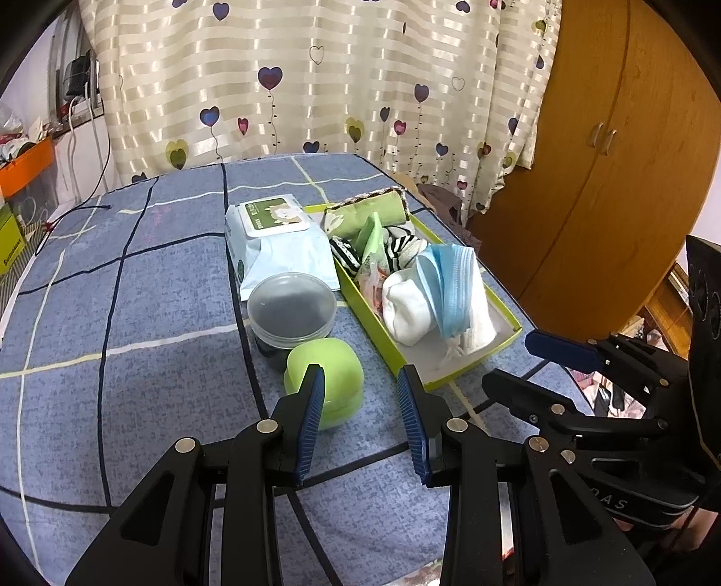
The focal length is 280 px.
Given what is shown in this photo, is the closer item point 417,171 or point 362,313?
point 362,313

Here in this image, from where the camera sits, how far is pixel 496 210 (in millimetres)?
994

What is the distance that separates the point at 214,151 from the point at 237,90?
0.162m

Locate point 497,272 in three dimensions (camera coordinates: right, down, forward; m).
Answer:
(0.601, -0.130, 1.090)

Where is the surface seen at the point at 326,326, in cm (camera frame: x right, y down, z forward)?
(-2.4, 1.7, 20.3)

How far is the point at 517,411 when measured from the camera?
4.49 inches

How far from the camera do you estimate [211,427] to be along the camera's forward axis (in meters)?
0.184

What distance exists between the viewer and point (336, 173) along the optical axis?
54.7 centimetres

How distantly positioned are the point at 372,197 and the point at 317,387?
28.6 centimetres

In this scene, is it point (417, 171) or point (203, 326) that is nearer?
point (203, 326)

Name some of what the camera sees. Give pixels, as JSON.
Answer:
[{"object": "green rolled cloth", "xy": [374, 212]}, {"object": "light green lidded jar", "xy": [327, 374]}, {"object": "round clear container", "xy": [291, 309]}, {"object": "wooden wardrobe", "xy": [609, 158]}]

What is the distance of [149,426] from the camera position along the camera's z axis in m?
0.166

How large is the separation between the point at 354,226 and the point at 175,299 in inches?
9.20

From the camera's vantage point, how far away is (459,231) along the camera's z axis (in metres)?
0.919

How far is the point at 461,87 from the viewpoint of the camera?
64.7 cm

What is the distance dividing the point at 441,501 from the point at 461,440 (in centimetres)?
15.5

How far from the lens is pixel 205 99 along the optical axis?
414mm

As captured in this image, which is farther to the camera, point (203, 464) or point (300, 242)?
point (300, 242)
